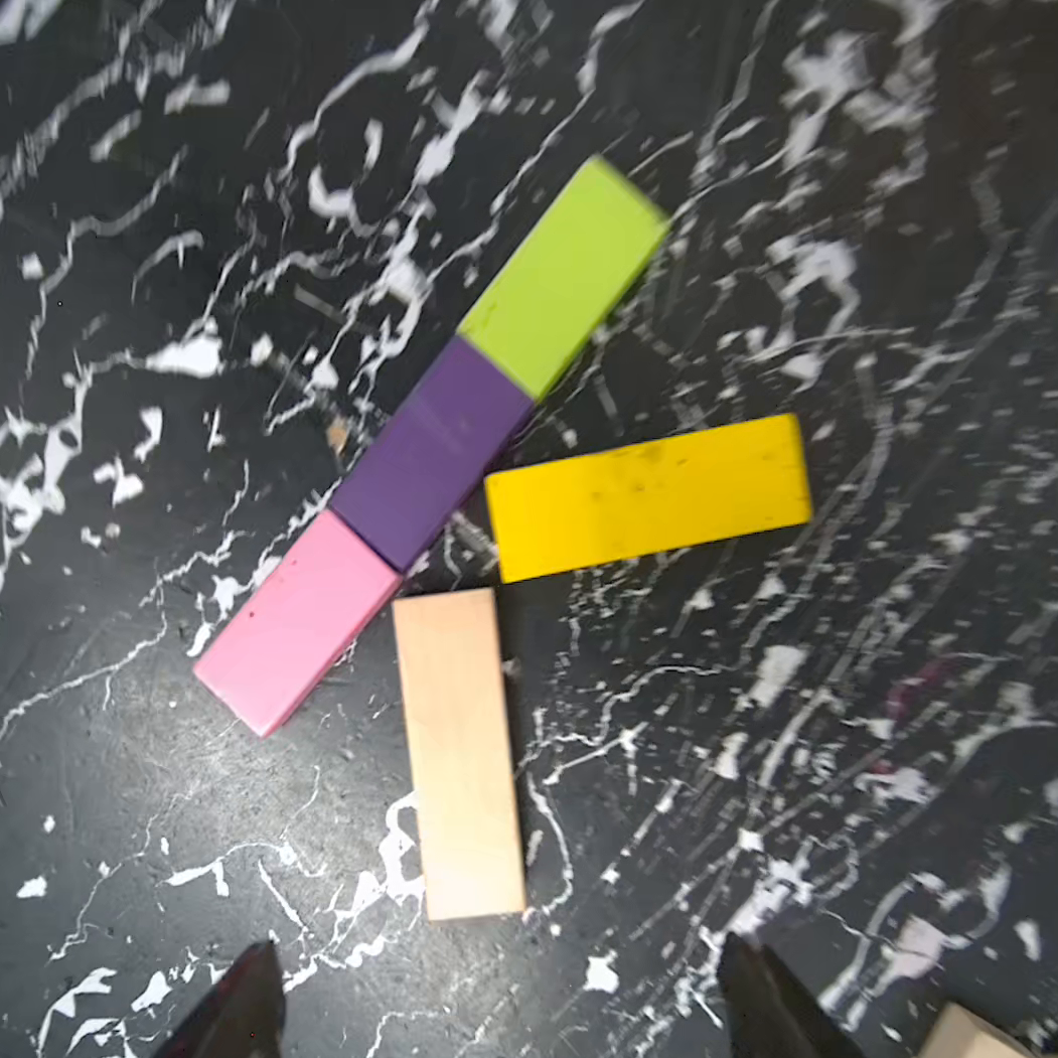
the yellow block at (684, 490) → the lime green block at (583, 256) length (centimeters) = 7
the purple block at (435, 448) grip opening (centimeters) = 3
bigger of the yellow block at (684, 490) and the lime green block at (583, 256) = yellow block
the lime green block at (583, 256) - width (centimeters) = 3
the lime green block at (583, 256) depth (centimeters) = 19
